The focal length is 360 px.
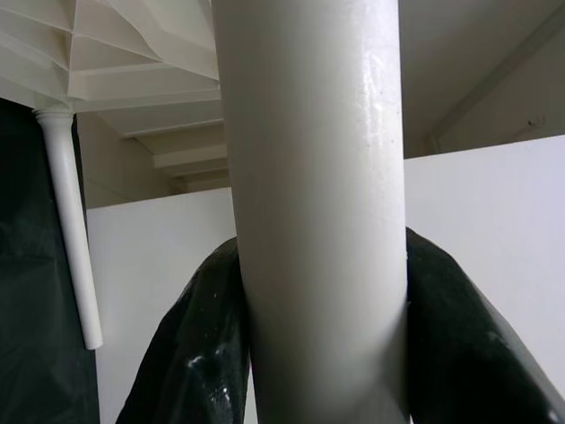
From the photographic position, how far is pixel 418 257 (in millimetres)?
69

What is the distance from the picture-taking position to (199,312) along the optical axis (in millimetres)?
63

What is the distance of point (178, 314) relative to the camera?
6.5 cm

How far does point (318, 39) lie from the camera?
5.5 cm

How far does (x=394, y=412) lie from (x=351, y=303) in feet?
0.079

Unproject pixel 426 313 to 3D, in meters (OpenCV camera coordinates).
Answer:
(0.025, 0.017, 0.062)

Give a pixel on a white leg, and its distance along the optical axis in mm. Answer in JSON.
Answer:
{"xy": [310, 203], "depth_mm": 59}

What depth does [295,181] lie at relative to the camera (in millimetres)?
59

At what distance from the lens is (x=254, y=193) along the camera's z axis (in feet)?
0.207

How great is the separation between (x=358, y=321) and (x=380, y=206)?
0.020m

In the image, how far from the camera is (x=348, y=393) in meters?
0.063

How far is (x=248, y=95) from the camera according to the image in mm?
60

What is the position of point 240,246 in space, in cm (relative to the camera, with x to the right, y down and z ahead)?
(-0.8, 0.7, 6.9)

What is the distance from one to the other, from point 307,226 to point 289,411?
0.036m
